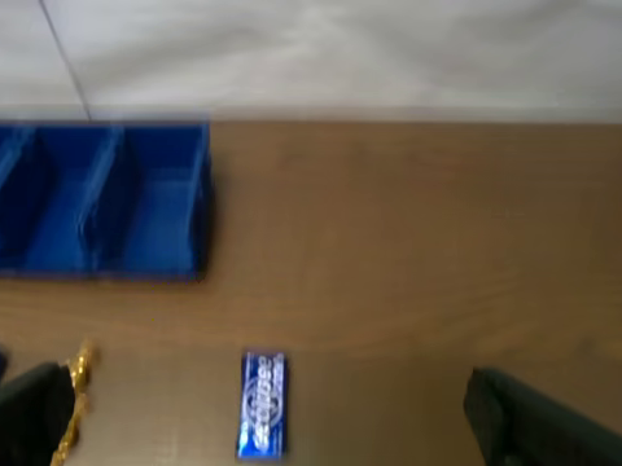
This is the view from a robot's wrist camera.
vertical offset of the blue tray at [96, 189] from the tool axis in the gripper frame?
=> Down by 2.8in
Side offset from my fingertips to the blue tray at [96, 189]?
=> Left by 6.6in
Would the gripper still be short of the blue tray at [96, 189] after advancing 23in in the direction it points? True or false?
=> False
